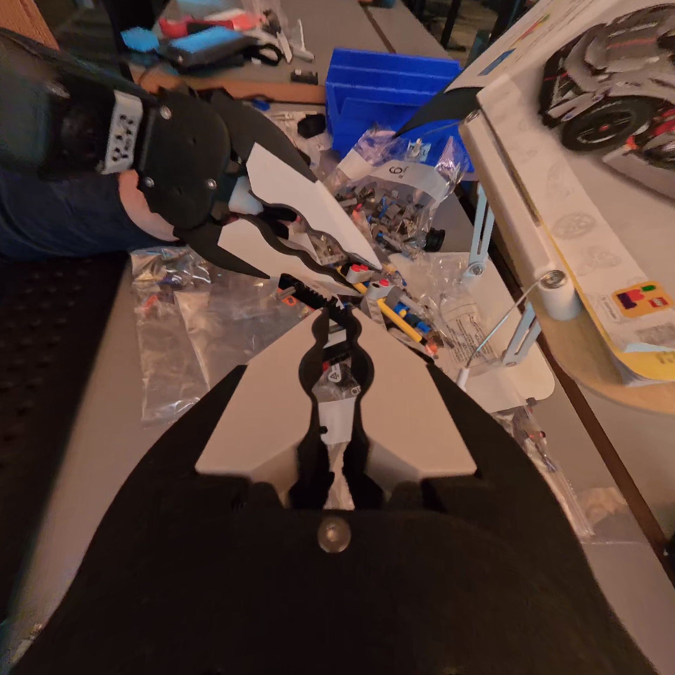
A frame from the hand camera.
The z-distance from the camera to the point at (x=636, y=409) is 14 cm.
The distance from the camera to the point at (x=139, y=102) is 15 cm.
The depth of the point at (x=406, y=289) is 35 cm.
